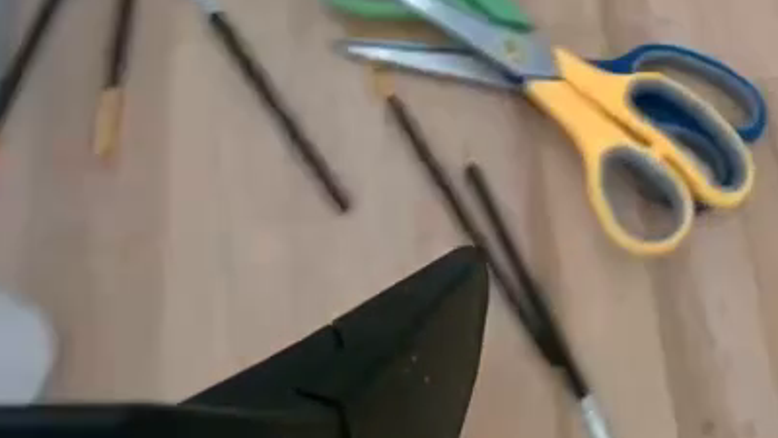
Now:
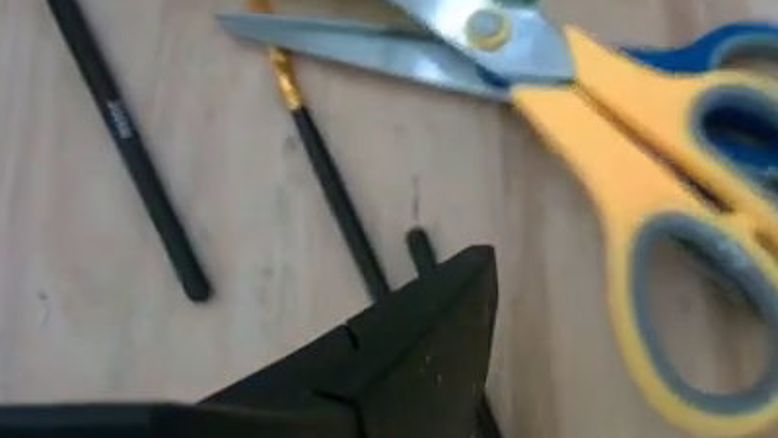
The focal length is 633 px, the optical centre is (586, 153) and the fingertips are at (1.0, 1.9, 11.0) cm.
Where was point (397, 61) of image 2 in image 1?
[452, 67]
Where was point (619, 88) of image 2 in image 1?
[586, 82]
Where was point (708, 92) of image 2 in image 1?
[635, 84]
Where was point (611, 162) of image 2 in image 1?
[584, 122]
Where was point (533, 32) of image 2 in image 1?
[534, 50]
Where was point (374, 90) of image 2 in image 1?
[435, 84]
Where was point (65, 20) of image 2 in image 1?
[232, 41]
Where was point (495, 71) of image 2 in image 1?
[514, 73]
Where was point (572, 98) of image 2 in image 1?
[561, 87]
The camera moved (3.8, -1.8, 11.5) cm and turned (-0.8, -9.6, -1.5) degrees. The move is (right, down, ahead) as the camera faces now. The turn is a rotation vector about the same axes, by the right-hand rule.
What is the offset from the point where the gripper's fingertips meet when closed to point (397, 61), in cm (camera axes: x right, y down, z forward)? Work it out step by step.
Match in image 1: (452, 67)
Lens distortion: small
With the camera's turn undone = (452, 67) rotated by (0.8, 9.6, 1.5) degrees = (562, 58)
Disparity in x = 562 - 397 = 165 px
Pixels from centre = 562 - 586 = -24 px
Depth = (focal length * move right - pixels from centre * move ahead) / disparity = (633 * 3.8 - (-24) * 11.5) / 165 = (2405.4 - (-276)) / 165 = 2681.4 / 165 = 16.3 cm
Right of the camera = (x - centre x) * depth / focal length = (397 - 586) * 16.3 / 633 = -4.9 cm
Down from the camera = (y - centre y) * depth / focal length = (61 - 153) * 16.3 / 633 = -2.4 cm
Offset = (right, down, depth) - fingertips = (-4.9, -2.4, 16.3) - (1.0, 1.9, 11.0) = (-5.9, -4.3, 5.3) cm
Would closing now pinch that exact spot? no
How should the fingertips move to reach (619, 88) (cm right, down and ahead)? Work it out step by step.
Match in image 1: (586, 82)
Lens distortion: small
With the camera's turn undone = (586, 82) rotated by (0.8, 9.6, 1.5) degrees = (695, 73)
Disparity in x = 695 - 619 = 76 px
Pixels from centre = 695 - 586 = 109 px
Depth = (focal length * move right - pixels from centre * move ahead) / disparity = (633 * 3.8 - 109 * 11.5) / 76 = (2405.4 - 1253.5) / 76 = 1151.9 / 76 = 15.2 cm
Right of the camera = (x - centre x) * depth / focal length = (619 - 586) * 15.2 / 633 = 0.8 cm
Down from the camera = (y - centre y) * depth / focal length = (88 - 153) * 15.2 / 633 = -1.6 cm
Offset = (right, down, depth) - fingertips = (0.8, -1.6, 15.2) - (1.0, 1.9, 11.0) = (-0.2, -3.5, 4.2) cm
Would closing now pinch that exact spot? no
